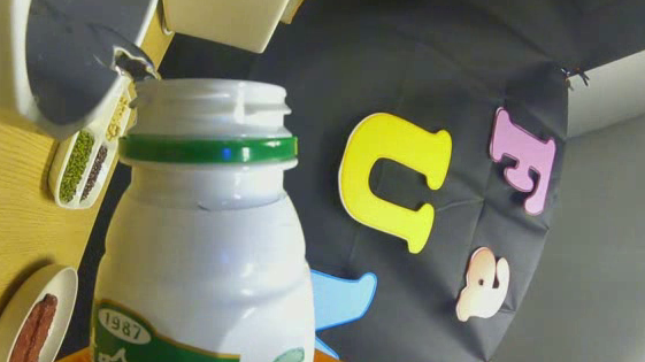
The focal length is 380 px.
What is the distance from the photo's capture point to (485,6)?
42.14 inches

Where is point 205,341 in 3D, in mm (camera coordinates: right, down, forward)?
(-21, 37, 66)

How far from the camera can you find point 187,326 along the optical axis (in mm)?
66

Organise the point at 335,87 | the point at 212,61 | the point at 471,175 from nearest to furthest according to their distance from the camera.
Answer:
the point at 212,61 → the point at 335,87 → the point at 471,175

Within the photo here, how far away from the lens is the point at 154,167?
0.069 metres

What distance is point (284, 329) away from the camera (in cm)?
7.8

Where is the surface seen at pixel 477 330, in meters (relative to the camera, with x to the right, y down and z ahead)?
(0.521, 0.502, 1.023)

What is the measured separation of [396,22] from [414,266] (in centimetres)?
71.7

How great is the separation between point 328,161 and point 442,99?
0.417 m

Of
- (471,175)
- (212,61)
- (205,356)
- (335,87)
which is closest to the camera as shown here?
(205,356)

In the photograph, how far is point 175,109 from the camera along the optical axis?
0.232 feet

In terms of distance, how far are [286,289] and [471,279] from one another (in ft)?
3.506

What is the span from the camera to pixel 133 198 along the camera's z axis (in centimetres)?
7.2

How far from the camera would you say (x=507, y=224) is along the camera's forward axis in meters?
1.085

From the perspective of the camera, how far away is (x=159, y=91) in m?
0.071

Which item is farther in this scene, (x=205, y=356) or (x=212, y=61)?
(x=212, y=61)

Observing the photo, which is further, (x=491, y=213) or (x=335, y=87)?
(x=491, y=213)

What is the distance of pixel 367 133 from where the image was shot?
861 mm

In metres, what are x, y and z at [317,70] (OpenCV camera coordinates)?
(0.001, -0.281, 0.818)

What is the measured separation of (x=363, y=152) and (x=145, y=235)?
800 millimetres

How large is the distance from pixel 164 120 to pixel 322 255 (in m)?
0.749

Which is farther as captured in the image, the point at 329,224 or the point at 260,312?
the point at 329,224

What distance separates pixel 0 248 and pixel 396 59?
0.939m
